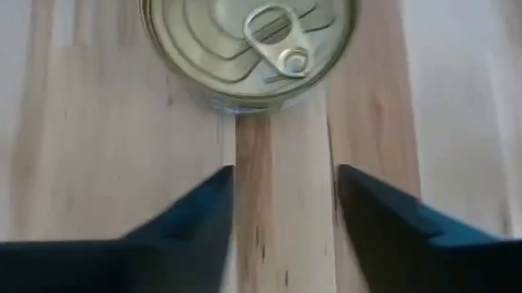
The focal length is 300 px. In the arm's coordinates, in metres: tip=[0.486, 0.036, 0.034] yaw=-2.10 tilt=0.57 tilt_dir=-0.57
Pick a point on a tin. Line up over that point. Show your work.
Tin: at (250, 18)
Where the gripper would land: (277, 180)
Gap right in the image ≈ -0.015 m
Gap up in the image ≈ 0.083 m
Image right, in the arm's axes = (cos(yaw), sin(yaw)) = (cos(-2.10), sin(-2.10)) = (-0.505, -0.863)
Image up, in the arm's axes = (-sin(yaw), cos(yaw)) = (0.863, -0.505)
Move = gap right · image right + gap up · image up = -0.015 · (-0.505, -0.863) + 0.083 · (0.863, -0.505) = (0.079, -0.029) m
New position = tip + move = (0.486, 0.036) + (0.079, -0.029) = (0.565, 0.007) m
Length of the move = √(0.079² + (-0.029)²) = 0.084 m
Lined up already (within 0.02 m)? 0.084 ≥ 0.02, so no
